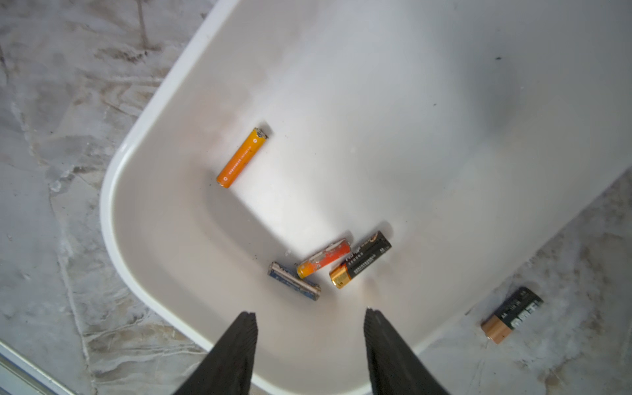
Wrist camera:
I'd like to know the distance between pixel (500, 159) and pixel (562, 197). Measure in mm. A rough figure will do. Spell it out. Fifty-four millimetres.
Could you work out the distance between pixel (249, 127) and pixel (130, 236)? Measure in mm. A rough figure will do. Spell it out. Eighty-eight millimetres.
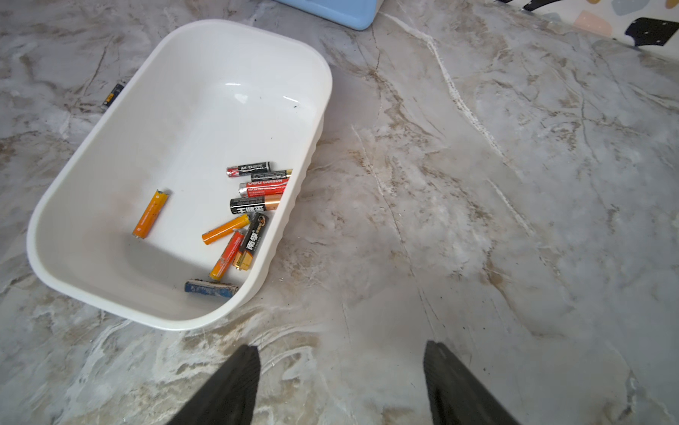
I'd like to know the distance between pixel (383, 44) and pixel (450, 91). Measure in mm. A rough figure will do. Spell it out. One hundred six millimetres.
Could you work out the distance between pixel (583, 52) and pixel (99, 199)? Measure in mm. A rough figure will do. Spell it out. Five hundred eighty-five millimetres.
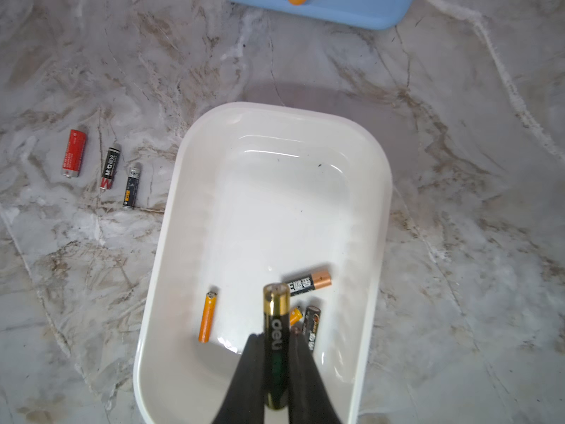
I'd like to know the distance between pixel (303, 405) and pixel (426, 245). Measure in mm. A rough figure will do. Spell it out. Two hundred fourteen millimetres.
Could you work out the distance between pixel (478, 411) and pixel (285, 268)? Measure in mm. A rough figure will do. Spell it out. Two hundred seven millimetres.
